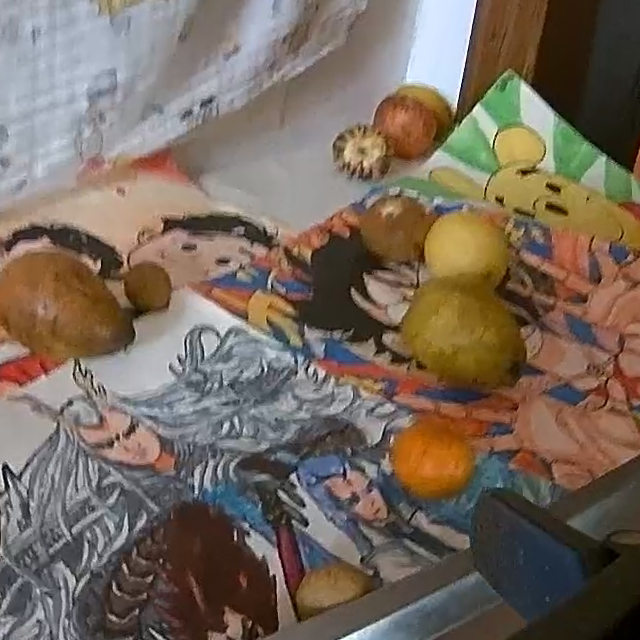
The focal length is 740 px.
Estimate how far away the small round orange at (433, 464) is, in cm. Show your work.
Actual size ≈ 3.4 cm
Opposite edges: (433, 419), (433, 498)
Apparent size = 498 - 419 = 79 px
Depth = focal length · actual size / apparent size = 740 · 3.4 / 79 = 31.8 cm
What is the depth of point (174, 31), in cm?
46.2
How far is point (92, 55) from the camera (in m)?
0.42
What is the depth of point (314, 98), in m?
0.67
